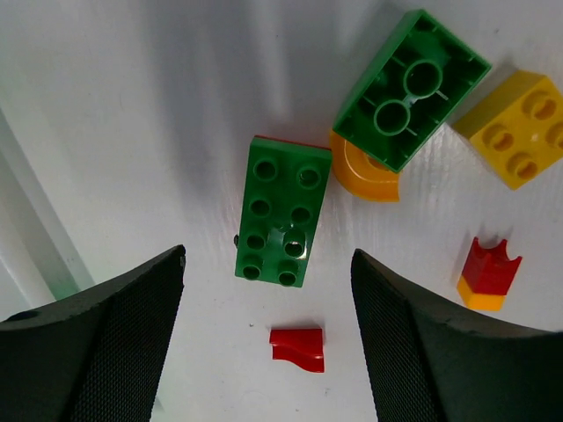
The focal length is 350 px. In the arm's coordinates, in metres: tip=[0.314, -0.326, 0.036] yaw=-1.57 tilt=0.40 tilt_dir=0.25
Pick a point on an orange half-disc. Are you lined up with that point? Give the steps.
Orange half-disc: at (362, 172)
Where the gripper would land: (266, 254)
Error right in the image ~ 0.039 m
Error up in the image ~ 0.031 m
Image right, in the arm's axes = (cos(yaw), sin(yaw)) = (cos(-1.57), sin(-1.57)) = (0.001, -1.000)
Image up, in the arm's axes = (-sin(yaw), cos(yaw)) = (1.000, 0.001)
Move = error right * image right + error up * image up = 0.039 * (0.001, -1.000) + 0.031 * (1.000, 0.001) = (0.031, -0.039) m
New position = tip + move = (0.314, -0.326) + (0.031, -0.039) = (0.345, -0.365) m
Distance to move = sqrt(0.031**2 + (-0.039)**2) = 0.050 m
Lined up (within 0.02 m)? 0.050 >= 0.02, so no
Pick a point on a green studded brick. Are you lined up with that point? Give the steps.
Green studded brick: at (277, 212)
Where the gripper would land: (266, 254)
Error right in the image ~ 0.004 m
Error up in the image ~ 0.021 m
Image right, in the arm's axes = (cos(yaw), sin(yaw)) = (cos(-1.57), sin(-1.57)) = (0.001, -1.000)
Image up, in the arm's axes = (-sin(yaw), cos(yaw)) = (1.000, 0.001)
Move = error right * image right + error up * image up = 0.004 * (0.001, -1.000) + 0.021 * (1.000, 0.001) = (0.021, -0.004) m
New position = tip + move = (0.314, -0.326) + (0.021, -0.004) = (0.335, -0.330) m
Distance to move = sqrt(0.021**2 + (-0.004)**2) = 0.021 m
Lined up (within 0.02 m)? 0.021 >= 0.02, so no
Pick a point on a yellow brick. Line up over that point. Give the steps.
Yellow brick: at (519, 127)
Where the gripper would land: (266, 254)
Error right in the image ~ 0.092 m
Error up in the image ~ 0.055 m
Image right, in the arm's axes = (cos(yaw), sin(yaw)) = (cos(-1.57), sin(-1.57)) = (0.001, -1.000)
Image up, in the arm's axes = (-sin(yaw), cos(yaw)) = (1.000, 0.001)
Move = error right * image right + error up * image up = 0.092 * (0.001, -1.000) + 0.055 * (1.000, 0.001) = (0.055, -0.092) m
New position = tip + move = (0.314, -0.326) + (0.055, -0.092) = (0.369, -0.418) m
Distance to move = sqrt(0.055**2 + (-0.092)**2) = 0.107 m
Lined up before moving (within 0.02 m)? 0.107 >= 0.02, so no
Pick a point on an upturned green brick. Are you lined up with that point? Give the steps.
Upturned green brick: at (413, 88)
Where the gripper would land: (266, 254)
Error right in the image ~ 0.051 m
Error up in the image ~ 0.068 m
Image right, in the arm's axes = (cos(yaw), sin(yaw)) = (cos(-1.57), sin(-1.57)) = (0.001, -1.000)
Image up, in the arm's axes = (-sin(yaw), cos(yaw)) = (1.000, 0.001)
Move = error right * image right + error up * image up = 0.051 * (0.001, -1.000) + 0.068 * (1.000, 0.001) = (0.068, -0.051) m
New position = tip + move = (0.314, -0.326) + (0.068, -0.051) = (0.382, -0.377) m
Distance to move = sqrt(0.068**2 + (-0.051)**2) = 0.085 m
Lined up (within 0.02 m)? 0.085 >= 0.02, so no
